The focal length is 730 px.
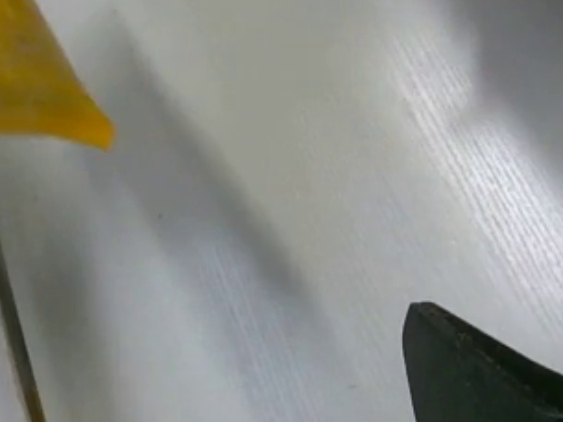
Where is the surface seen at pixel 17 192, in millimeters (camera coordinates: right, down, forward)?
(-212, -15, 565)

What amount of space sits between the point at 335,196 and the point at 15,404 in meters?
0.275

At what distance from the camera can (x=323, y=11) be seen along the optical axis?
18.85 inches

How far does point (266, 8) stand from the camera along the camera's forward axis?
0.501m

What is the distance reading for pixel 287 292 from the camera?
1.440ft

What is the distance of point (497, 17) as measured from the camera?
425 mm

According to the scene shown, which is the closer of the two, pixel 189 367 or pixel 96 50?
pixel 189 367

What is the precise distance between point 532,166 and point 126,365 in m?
0.280

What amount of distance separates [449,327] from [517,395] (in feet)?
0.103

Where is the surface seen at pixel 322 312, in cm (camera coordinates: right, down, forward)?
(2.3, 5.9, 42.6)

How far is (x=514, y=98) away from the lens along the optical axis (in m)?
0.408

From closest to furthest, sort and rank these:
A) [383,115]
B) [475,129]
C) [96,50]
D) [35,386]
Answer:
1. [475,129]
2. [383,115]
3. [35,386]
4. [96,50]

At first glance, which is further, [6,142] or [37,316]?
[6,142]

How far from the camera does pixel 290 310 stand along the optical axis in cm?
43.5

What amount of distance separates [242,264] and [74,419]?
162 mm

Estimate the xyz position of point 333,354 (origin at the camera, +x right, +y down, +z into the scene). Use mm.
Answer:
(29, 82, 416)

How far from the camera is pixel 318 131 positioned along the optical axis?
18.00 inches

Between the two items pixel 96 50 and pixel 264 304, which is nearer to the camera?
pixel 264 304

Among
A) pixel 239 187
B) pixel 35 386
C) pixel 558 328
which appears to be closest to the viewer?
pixel 558 328

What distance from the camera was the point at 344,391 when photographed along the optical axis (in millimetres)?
407

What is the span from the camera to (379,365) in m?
0.402

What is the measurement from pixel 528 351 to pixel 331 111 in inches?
7.20

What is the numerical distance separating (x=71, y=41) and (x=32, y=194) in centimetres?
13.0
